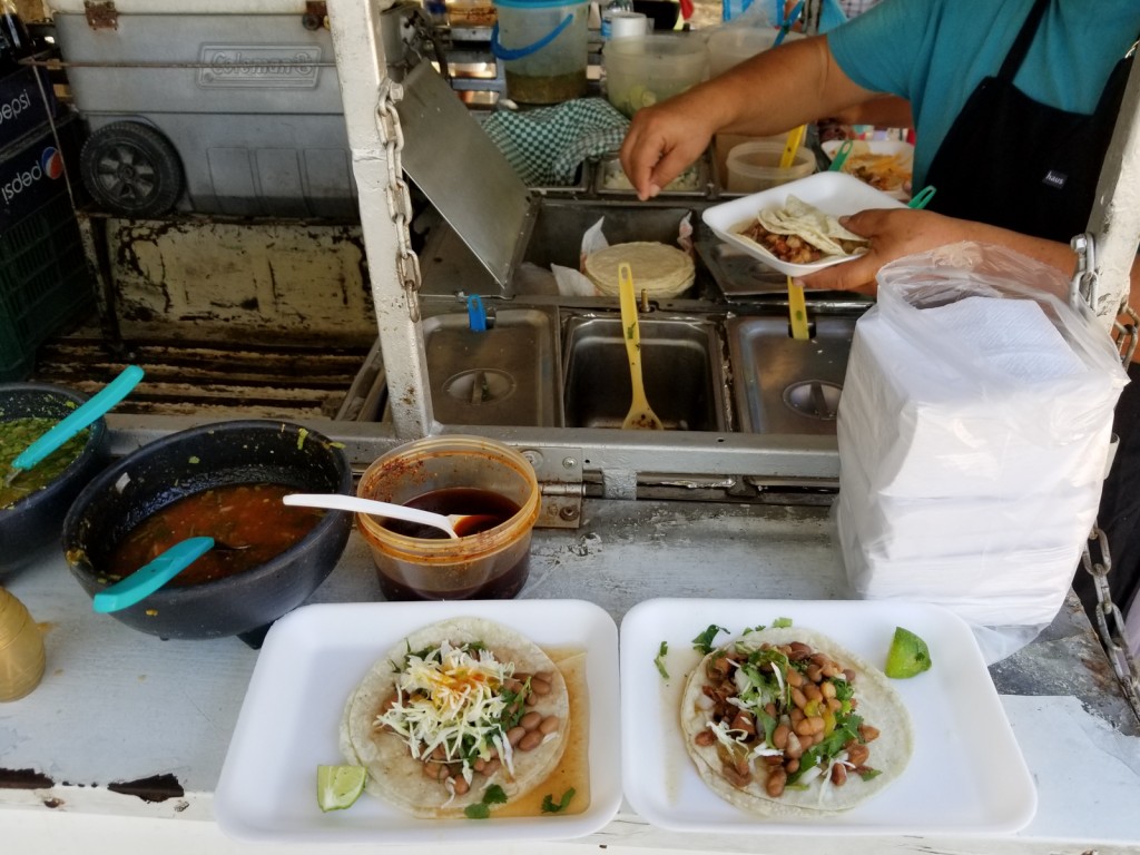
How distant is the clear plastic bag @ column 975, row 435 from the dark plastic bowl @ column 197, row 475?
511 mm.
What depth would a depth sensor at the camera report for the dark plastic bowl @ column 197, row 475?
854 mm.
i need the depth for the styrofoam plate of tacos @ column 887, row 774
713 mm.
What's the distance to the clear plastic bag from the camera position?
716 mm.
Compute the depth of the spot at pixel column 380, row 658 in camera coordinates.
781 mm.
